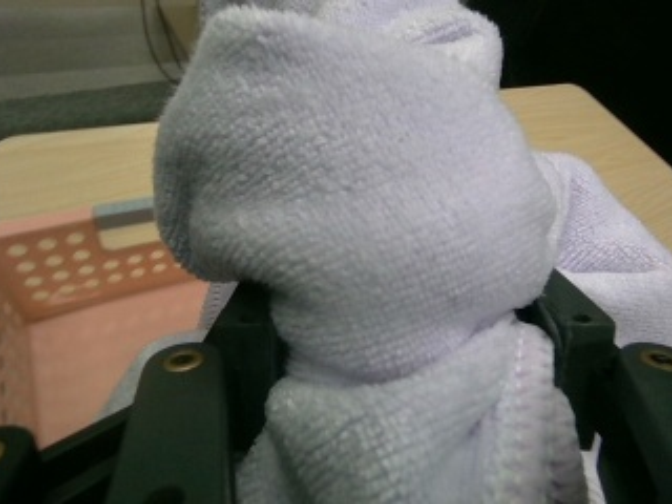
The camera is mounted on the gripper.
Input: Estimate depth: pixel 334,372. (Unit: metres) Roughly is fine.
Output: 0.07 metres
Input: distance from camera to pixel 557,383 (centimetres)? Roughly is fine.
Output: 7 centimetres
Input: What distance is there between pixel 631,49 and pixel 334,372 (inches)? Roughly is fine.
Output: 57 inches
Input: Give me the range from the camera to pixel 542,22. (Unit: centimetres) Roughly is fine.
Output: 140 centimetres
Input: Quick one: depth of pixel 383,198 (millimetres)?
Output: 70 millimetres
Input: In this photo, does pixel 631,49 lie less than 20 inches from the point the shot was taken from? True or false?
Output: False
